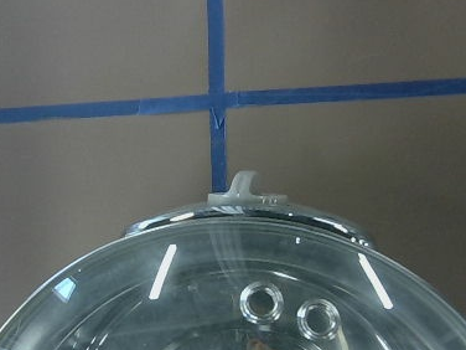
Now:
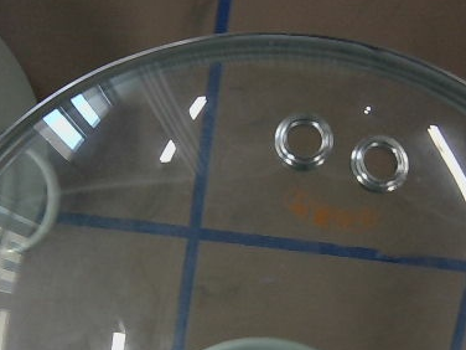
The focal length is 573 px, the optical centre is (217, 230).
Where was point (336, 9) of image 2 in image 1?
out of view
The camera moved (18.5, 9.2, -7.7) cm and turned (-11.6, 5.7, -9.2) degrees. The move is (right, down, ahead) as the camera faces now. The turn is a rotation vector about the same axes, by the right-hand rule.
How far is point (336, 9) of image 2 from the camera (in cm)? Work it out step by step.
Same point in image 1: out of view, so can't triangulate
Depth by eye ≈ 43.4 cm
